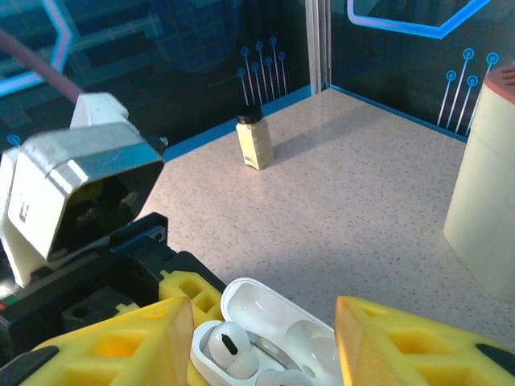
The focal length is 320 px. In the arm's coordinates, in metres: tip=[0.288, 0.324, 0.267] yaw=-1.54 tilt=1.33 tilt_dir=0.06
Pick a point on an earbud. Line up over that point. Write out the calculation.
Earbud: at (229, 346)
Going straight down, the gripper lands at: (278, 367)
Gap right in the image ≈ -0.017 m
Gap up in the image ≈ 0.005 m
Image right, in the arm's axes = (cos(yaw), sin(yaw)) = (cos(-1.54), sin(-1.54)) = (0.031, -1.000)
Image up, in the arm's axes = (-sin(yaw), cos(yaw)) = (1.000, 0.031)
Move = gap right · image right + gap up · image up = -0.017 · (0.031, -1.000) + 0.005 · (1.000, 0.031) = (0.004, 0.017) m
Target = tip + move = (0.288, 0.324) + (0.004, 0.017) = (0.292, 0.341) m
Distance to move = √(0.004² + 0.017²) = 0.017 m
Already lined up (within 0.02 m)? 0.017 < 0.02, so yes
